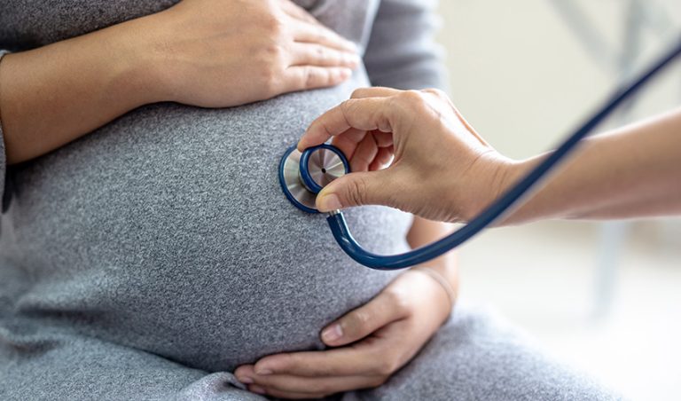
the stethoscope chest piece depth ... 65.5 cm
measured depth of point (x=123, y=205) ... 65.3 cm
camera-to-point (x=226, y=38) distance ... 67.8 cm
point (x=179, y=322) z-depth ... 66.0 cm
range to point (x=408, y=295) ... 71.5 cm
